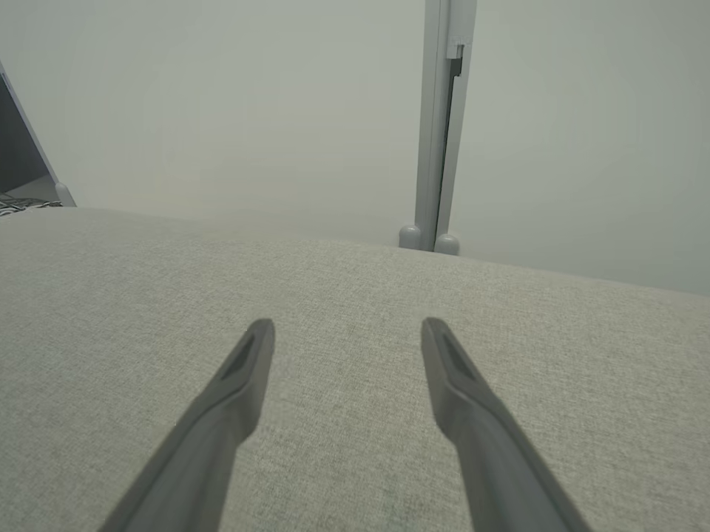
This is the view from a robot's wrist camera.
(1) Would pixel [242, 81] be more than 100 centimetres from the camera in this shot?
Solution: no
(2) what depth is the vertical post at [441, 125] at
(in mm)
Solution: Estimated at 557 millimetres.
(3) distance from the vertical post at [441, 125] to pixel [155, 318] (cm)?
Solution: roughly 47.3 centimetres
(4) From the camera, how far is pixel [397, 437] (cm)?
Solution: It's about 16.6 centimetres away.
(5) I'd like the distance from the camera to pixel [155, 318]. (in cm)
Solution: It's roughly 24.8 centimetres from the lens.
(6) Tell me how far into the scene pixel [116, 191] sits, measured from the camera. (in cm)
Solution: I'd say 90.6 centimetres.
